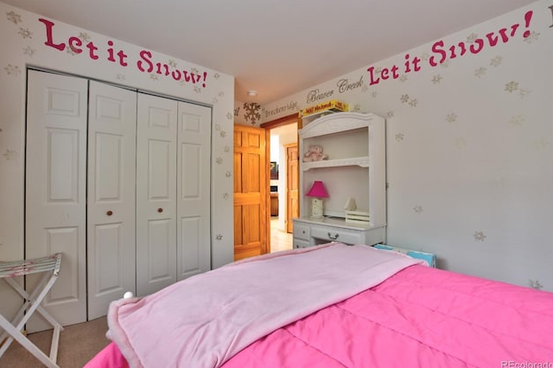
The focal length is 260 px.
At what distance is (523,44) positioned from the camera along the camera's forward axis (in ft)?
6.09

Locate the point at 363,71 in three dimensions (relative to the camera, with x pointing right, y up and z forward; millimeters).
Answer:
(942, 1216, 2789)

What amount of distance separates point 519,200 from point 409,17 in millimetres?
1575

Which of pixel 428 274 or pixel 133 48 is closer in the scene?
pixel 428 274

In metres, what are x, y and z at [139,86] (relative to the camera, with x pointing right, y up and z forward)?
(-1.28, 0.91, 2.39)

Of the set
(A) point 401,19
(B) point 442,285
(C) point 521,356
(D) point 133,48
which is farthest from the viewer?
(D) point 133,48

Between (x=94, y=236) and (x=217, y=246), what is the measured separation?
118cm

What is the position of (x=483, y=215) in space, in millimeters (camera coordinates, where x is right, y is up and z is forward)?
(1611, -249, 2018)

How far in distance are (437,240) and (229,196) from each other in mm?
2134

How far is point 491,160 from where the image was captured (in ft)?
6.52

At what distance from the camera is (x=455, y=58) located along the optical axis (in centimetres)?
217

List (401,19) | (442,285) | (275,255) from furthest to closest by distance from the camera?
(401,19), (275,255), (442,285)

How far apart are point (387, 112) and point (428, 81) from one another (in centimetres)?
42

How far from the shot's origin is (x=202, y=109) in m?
2.83

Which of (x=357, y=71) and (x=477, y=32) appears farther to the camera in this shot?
(x=357, y=71)

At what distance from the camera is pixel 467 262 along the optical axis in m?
2.09

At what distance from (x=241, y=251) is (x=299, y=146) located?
1.72 meters

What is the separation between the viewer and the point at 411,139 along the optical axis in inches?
95.5

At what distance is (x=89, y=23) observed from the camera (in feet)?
6.70

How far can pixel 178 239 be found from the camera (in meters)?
2.65

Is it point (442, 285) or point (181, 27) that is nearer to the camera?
point (442, 285)

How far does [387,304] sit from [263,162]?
10.4 feet

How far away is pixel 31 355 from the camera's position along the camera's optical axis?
1706 mm
